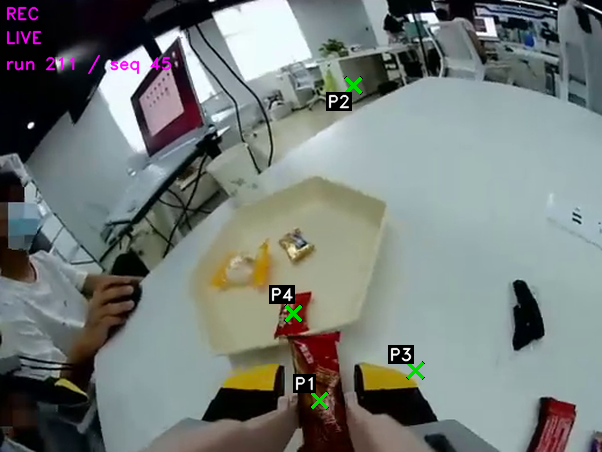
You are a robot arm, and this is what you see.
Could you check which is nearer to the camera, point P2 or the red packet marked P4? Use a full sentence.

Of point P2 and the red packet marked P4, the camera is closer to the red packet marked P4.

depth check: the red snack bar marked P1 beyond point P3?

No.

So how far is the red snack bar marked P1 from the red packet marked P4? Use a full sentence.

The real-world distance between the red snack bar marked P1 and the red packet marked P4 is approximately 0.088 m.

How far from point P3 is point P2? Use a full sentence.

The distance separating point P2 and point P3 is roughly 3.908 m.

